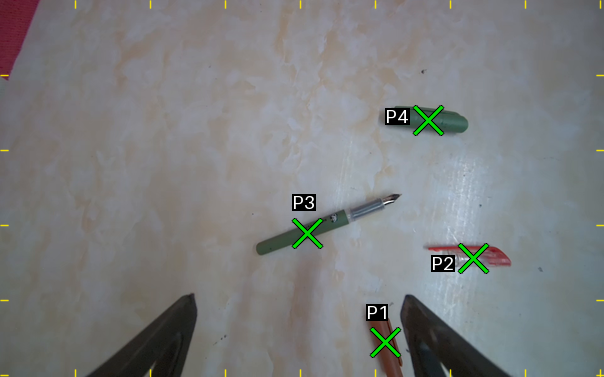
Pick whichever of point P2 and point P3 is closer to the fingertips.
It would be point P3.
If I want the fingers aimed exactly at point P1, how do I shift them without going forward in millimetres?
I'd say 65mm right and 76mm down.
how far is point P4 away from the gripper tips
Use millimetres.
164mm, roughly.
